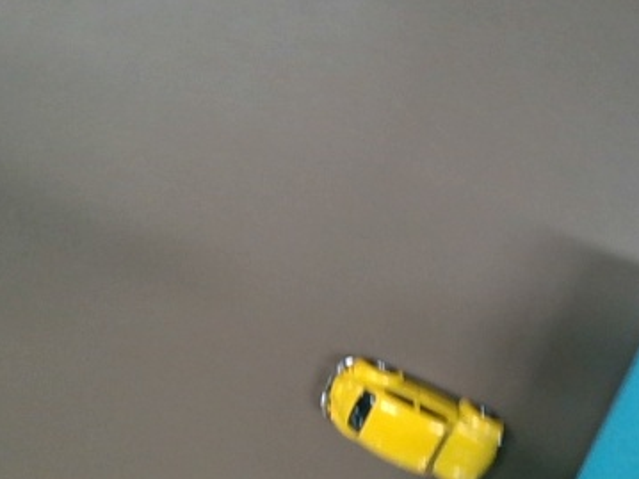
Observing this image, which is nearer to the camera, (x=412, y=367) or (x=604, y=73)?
(x=604, y=73)

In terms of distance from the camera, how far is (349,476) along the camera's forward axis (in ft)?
1.392

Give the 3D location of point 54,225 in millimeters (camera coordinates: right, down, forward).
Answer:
(-159, -8, 426)

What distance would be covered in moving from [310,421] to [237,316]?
0.079m

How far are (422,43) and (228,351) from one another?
0.212 metres

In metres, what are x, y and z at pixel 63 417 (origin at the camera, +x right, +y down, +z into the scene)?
(-0.163, 0.114, 0.444)

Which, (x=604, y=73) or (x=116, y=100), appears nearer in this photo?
(x=604, y=73)

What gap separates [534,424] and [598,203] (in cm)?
13.7

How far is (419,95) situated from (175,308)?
0.628 ft

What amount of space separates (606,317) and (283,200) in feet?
0.654

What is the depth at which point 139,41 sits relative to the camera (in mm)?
403

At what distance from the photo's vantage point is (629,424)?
1.159 feet

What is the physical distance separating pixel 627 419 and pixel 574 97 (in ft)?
0.588

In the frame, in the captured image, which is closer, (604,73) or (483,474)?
(604,73)

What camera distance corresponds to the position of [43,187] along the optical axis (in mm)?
423

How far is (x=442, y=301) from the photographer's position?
40.1 centimetres

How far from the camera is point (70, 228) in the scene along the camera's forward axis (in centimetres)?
42.5

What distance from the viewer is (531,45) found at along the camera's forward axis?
14.71 inches

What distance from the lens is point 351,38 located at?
1.268 feet

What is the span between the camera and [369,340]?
1.346 ft

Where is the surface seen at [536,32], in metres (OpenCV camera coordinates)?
(0.118, -0.112, 0.372)
